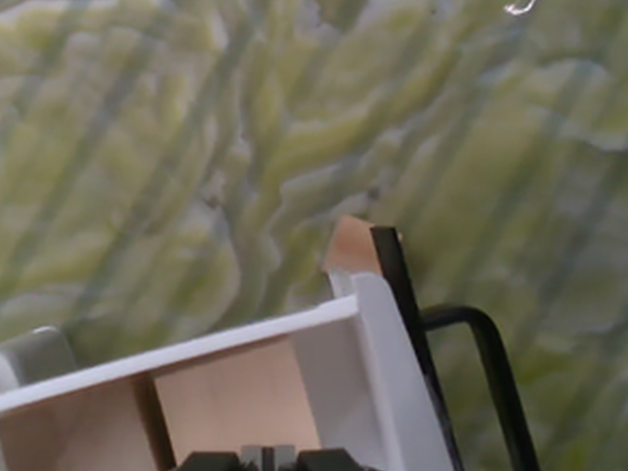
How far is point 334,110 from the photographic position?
0.489 m

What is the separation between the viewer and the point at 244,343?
302 millimetres

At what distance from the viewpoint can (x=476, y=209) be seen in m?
0.492

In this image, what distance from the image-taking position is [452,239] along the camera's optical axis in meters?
0.492

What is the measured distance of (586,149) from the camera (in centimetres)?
49.4

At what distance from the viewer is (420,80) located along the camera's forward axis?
1.610 feet

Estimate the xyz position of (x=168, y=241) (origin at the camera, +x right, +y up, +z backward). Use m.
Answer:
(-0.073, -0.003, -0.486)

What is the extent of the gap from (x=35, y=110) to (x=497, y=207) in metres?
0.238

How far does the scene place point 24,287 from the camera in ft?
1.585

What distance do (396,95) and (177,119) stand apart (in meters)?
0.112

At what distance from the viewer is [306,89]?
0.489 m

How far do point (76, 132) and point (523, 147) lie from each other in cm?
22.6

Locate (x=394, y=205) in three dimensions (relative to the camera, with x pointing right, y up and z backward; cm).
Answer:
(4.1, 1.5, -49.1)

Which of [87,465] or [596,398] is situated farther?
[596,398]

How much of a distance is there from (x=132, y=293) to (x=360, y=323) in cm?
20.5

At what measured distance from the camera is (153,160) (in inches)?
19.12

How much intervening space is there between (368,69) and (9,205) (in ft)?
0.633

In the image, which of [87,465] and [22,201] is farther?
[22,201]

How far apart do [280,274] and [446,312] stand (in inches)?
6.67

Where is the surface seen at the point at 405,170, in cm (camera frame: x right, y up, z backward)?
(4.6, 3.3, -49.1)
